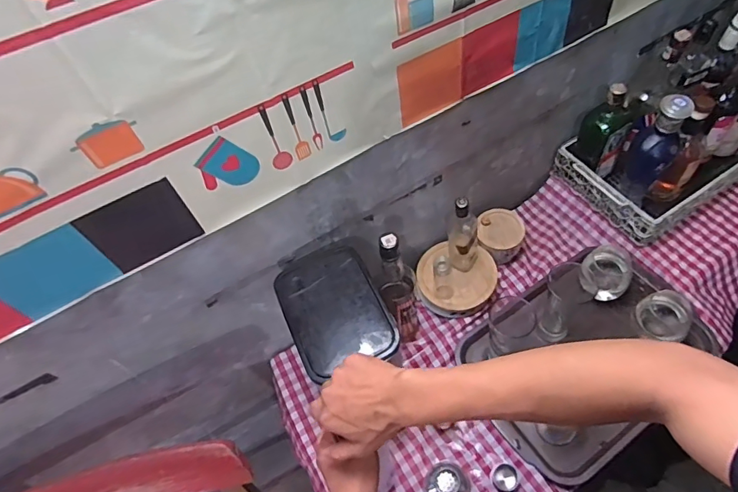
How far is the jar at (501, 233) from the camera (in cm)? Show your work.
Endpoints: (501, 208), (501, 265)
Real size ≈ 11.7 cm
Apparent size = 265 - 208 = 57 px
Focal length ≈ 470 px
Depth = focal length * real size / apparent size = 470 * 11.7 / 57 = 96.5 cm
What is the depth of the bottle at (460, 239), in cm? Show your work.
Endpoints: (462, 197), (462, 271)
Real size ≈ 13.5 cm
Apparent size = 271 - 197 = 74 px
Depth = focal length * real size / apparent size = 470 * 13.5 / 74 = 85.7 cm
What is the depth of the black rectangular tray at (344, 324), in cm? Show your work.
Endpoints: (340, 246), (385, 360)
Real size ≈ 17.7 cm
Apparent size = sqrt((385 - 340)^2 + (360 - 246)^2) = 123 px
Depth = focal length * real size / apparent size = 470 * 17.7 / 123 = 67.6 cm
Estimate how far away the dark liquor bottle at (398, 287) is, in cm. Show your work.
Endpoints: (391, 232), (404, 343)
Real size ≈ 19.0 cm
Apparent size = sqrt((404 - 391)^2 + (343 - 232)^2) = 112 px
Depth = focal length * real size / apparent size = 470 * 19.0 / 112 = 79.7 cm
